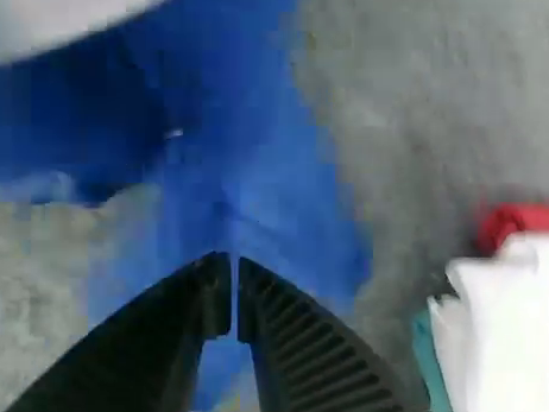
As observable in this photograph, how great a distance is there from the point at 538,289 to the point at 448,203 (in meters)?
0.076

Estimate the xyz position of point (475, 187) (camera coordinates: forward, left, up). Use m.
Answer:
(0.273, -0.102, 0.010)

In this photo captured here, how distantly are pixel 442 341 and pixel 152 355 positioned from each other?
0.138 metres

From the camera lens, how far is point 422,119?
0.264 meters

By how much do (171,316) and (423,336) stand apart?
145 mm

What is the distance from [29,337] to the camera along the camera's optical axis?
23.5 centimetres

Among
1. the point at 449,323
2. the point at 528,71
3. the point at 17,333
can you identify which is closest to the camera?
the point at 449,323

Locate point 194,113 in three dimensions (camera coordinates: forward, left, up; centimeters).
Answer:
(24.0, 3.6, 4.2)

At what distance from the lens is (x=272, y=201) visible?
25.1 centimetres

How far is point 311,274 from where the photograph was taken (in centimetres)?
25.9

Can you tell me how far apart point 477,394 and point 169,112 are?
167mm

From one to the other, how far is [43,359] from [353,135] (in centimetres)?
17.3

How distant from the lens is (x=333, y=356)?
9.9 cm

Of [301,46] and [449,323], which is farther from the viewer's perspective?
[301,46]

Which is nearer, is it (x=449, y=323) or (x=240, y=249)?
(x=449, y=323)

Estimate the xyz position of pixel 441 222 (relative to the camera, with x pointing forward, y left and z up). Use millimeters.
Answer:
(271, -84, -8)

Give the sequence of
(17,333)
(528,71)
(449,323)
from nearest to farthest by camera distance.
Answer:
(449,323)
(17,333)
(528,71)

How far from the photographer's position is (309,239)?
257 millimetres

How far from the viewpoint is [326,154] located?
256mm

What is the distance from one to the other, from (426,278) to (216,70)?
14.5cm

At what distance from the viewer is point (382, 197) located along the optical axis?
26.3 cm

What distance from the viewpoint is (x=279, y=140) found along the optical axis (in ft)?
0.820
